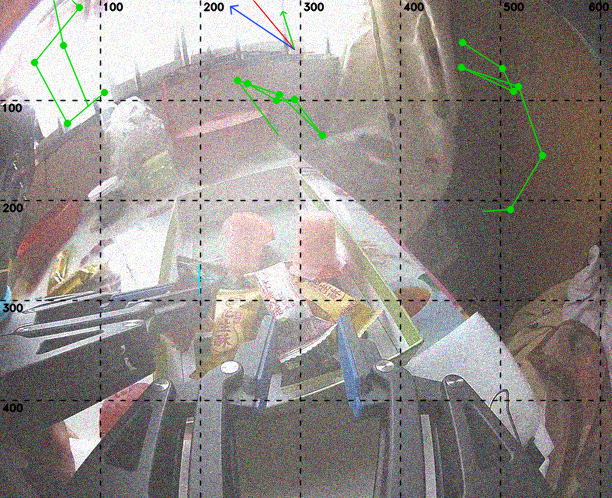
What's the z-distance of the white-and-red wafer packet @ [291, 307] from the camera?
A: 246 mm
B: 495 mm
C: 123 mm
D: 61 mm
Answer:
C
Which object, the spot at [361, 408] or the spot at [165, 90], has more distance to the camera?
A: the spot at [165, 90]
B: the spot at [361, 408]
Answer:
A
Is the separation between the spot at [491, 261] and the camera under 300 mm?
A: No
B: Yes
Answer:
A
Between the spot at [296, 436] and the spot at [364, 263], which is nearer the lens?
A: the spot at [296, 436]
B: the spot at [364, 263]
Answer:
A
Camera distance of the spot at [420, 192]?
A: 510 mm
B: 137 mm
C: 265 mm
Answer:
A
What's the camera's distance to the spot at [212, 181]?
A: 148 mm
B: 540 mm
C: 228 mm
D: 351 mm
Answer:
D
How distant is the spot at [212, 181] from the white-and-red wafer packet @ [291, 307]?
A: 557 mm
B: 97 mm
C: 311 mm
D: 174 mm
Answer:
C
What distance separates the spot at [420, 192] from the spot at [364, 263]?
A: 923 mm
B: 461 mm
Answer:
B
